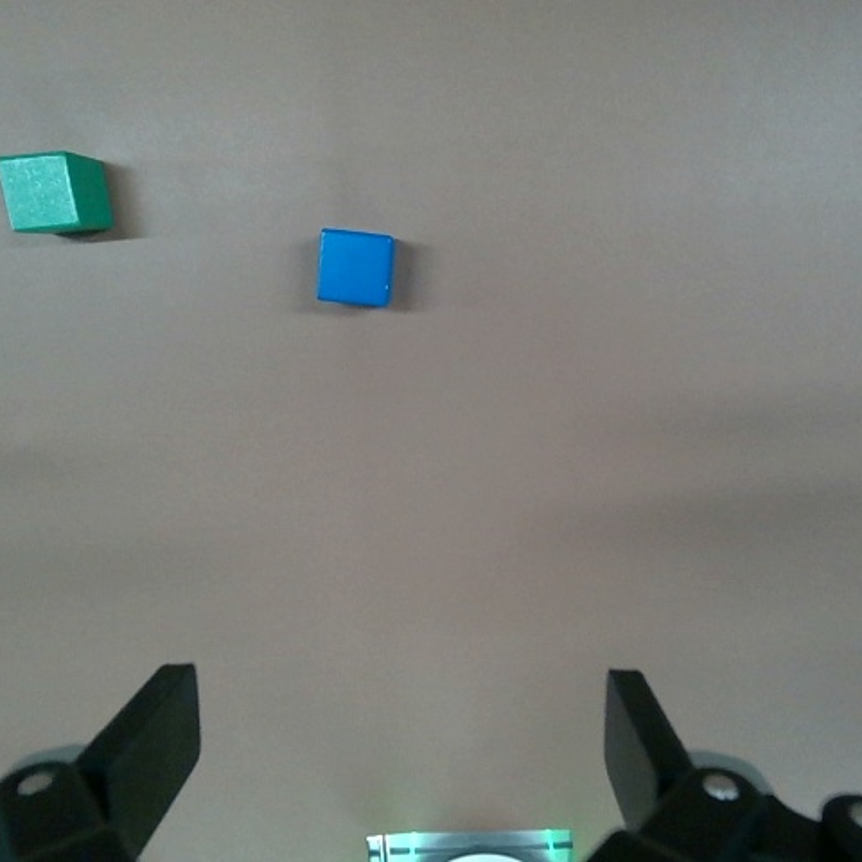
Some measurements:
<question>Of the two ends of the x-interval covering the blue block @ column 356, row 261 and the green block @ column 52, row 189, which, left or right, is set by the blue block @ column 356, row 261?
1) right 2) left</question>
<answer>1</answer>
<question>Pulling the green block @ column 52, row 189 to centre it in the picture: is the leading edge its left or right side?
1) right 2) left</question>
<answer>1</answer>
